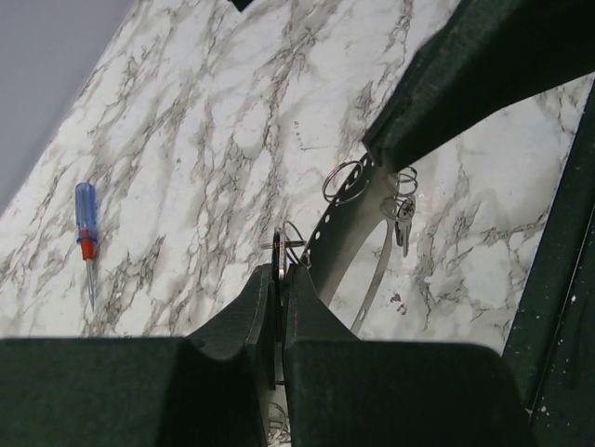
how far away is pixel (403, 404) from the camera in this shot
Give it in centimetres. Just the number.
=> 3.1
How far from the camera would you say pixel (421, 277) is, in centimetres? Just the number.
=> 32.8
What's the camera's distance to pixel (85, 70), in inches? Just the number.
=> 24.6
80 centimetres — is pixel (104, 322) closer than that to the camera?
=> yes
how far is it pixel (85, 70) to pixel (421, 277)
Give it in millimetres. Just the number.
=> 650
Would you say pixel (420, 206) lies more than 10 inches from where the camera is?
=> yes
